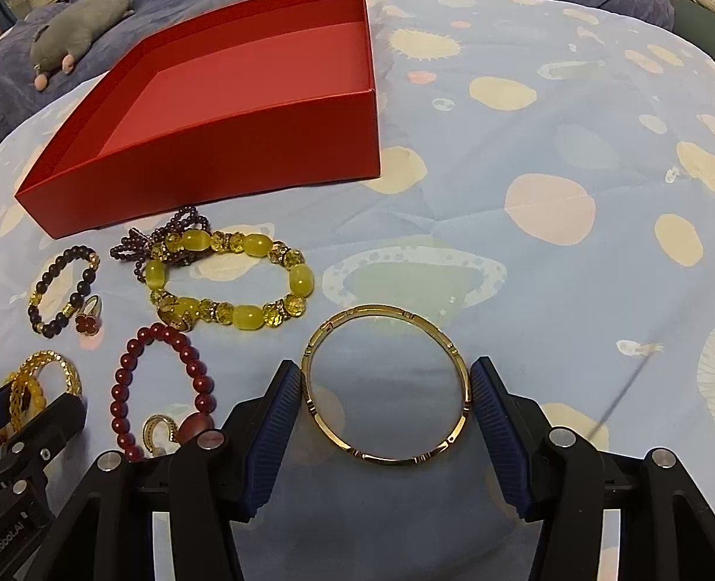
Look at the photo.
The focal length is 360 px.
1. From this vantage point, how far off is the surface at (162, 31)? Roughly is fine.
27 centimeters.
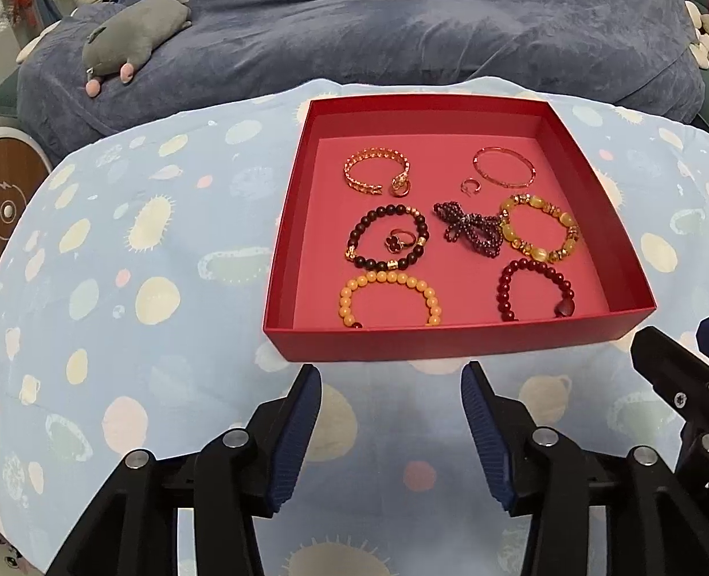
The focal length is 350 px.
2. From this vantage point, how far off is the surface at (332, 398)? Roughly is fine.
21 centimeters.
